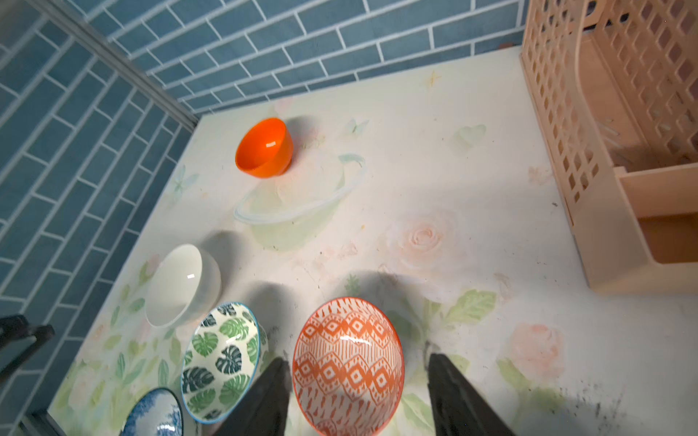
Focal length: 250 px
<question>Determine how far the end effector tips are from the cream bowl at column 187, row 286.</question>
<answer>0.429 meters</answer>
<question>What is the Euclidean distance from the gripper fingertips to the leaf-print bowl at column 229, row 346?</question>
<answer>0.328 meters</answer>
<question>What advance is still needed to bring the fingertips level with the red-rimmed patterned bowl at column 347, row 355?</question>
<answer>0.130 meters</answer>
